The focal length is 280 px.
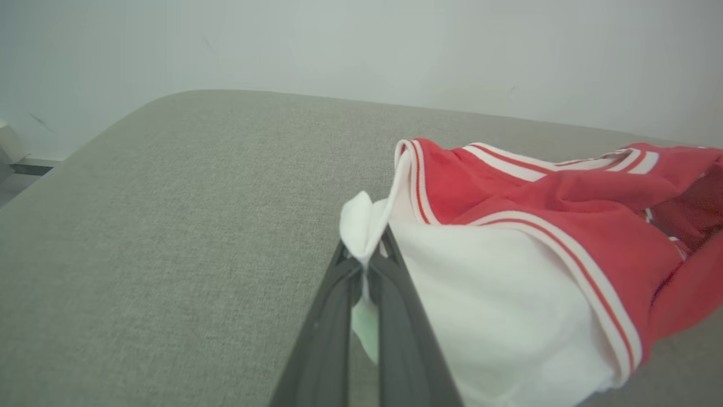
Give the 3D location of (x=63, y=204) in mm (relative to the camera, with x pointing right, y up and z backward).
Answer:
(-241, 9, -205)

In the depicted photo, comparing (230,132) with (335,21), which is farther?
(335,21)

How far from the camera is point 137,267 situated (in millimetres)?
169

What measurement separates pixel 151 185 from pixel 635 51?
31.38 inches

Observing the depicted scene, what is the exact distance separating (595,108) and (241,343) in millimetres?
754

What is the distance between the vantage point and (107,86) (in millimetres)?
541

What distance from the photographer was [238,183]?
0.228 m

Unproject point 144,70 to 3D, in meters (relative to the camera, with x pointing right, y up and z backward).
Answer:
(-0.439, 0.292, -0.524)

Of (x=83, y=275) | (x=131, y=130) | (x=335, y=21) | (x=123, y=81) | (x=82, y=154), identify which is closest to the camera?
(x=83, y=275)

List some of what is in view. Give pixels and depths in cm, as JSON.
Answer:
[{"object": "jersey", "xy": [565, 226], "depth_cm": 11.8}]

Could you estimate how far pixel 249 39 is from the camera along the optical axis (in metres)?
0.491

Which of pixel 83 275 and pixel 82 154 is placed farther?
pixel 82 154

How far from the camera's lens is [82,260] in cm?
17.0

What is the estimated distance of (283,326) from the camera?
0.153 metres

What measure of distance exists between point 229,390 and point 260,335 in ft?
0.093

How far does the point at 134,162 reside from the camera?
0.246 m

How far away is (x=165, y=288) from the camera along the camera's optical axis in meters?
0.161

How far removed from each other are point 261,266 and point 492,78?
565 millimetres
